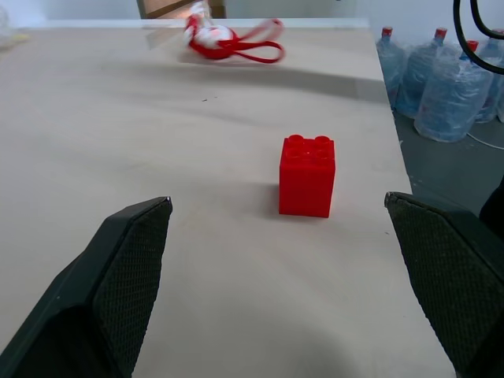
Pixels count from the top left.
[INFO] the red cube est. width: 0.032 metres
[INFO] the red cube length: 0.049 metres
